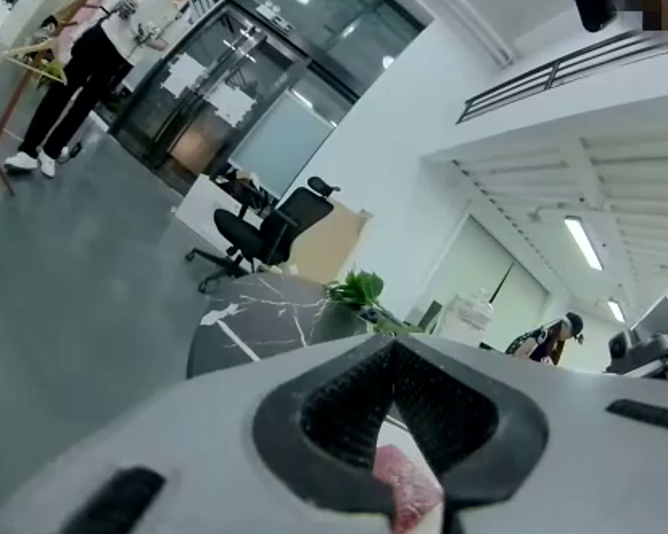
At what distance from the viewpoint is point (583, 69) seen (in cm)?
100.1

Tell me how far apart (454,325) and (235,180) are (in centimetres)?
268.1

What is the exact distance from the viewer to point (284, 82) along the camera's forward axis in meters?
2.80

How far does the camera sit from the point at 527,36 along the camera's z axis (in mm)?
1861

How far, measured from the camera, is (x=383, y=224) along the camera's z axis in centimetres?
321.6

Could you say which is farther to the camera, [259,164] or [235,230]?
[259,164]

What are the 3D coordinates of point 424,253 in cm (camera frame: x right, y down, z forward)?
(132.8, -17.7, 345.6)

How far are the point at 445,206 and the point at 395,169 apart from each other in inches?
39.17

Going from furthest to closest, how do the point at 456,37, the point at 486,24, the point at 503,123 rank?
the point at 456,37
the point at 486,24
the point at 503,123

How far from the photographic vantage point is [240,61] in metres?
2.62

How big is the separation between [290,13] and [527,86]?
355.1 centimetres

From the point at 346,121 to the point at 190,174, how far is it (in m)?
2.20

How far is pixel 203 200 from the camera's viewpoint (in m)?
2.38

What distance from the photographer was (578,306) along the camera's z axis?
4.05 meters

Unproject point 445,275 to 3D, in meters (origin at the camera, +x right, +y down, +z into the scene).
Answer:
(1.777, 0.192, 3.704)

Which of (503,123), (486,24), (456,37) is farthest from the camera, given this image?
(456,37)

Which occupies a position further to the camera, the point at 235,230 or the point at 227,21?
the point at 227,21

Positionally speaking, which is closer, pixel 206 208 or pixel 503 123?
pixel 503 123

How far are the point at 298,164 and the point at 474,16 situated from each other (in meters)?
3.64

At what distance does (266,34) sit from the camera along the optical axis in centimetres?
251.2

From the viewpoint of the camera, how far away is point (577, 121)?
0.94 m

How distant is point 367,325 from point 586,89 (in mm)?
2170

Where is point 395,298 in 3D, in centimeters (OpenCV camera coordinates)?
(88.4, 48.2, 355.4)
